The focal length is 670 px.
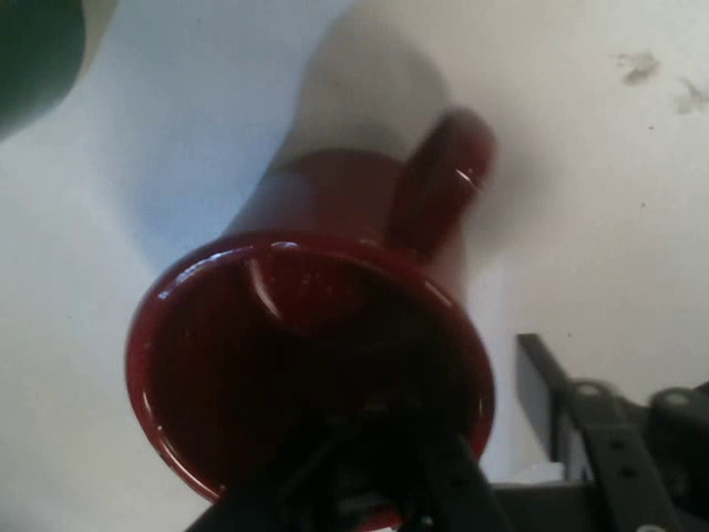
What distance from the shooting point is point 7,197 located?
0.258 m

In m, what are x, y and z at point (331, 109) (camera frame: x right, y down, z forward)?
(-0.008, -0.054, 0.230)

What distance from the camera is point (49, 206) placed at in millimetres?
258

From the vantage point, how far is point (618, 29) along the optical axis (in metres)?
0.210

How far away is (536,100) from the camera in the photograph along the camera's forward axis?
0.223 metres

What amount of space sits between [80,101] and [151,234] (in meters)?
0.054

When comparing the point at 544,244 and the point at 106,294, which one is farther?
the point at 106,294

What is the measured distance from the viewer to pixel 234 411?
20.0cm

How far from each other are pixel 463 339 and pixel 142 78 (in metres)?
0.151

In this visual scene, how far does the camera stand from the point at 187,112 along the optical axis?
23.5 cm

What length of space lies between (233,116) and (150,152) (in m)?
0.035

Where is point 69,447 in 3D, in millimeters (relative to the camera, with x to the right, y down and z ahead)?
(-136, 86, 321)

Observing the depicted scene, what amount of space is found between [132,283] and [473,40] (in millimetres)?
160

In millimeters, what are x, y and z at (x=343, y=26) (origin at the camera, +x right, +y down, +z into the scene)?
(-4, -77, 217)

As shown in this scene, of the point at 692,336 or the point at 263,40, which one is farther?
the point at 692,336

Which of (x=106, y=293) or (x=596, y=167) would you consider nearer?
(x=596, y=167)

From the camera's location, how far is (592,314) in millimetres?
260

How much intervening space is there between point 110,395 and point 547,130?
0.216 meters

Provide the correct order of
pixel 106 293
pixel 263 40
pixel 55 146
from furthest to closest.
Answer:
pixel 106 293, pixel 55 146, pixel 263 40

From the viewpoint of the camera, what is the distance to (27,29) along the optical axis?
0.190 m

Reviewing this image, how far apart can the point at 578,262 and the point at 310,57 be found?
4.80 inches

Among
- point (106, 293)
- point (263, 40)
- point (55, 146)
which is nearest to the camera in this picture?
point (263, 40)

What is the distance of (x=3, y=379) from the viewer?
0.303 m
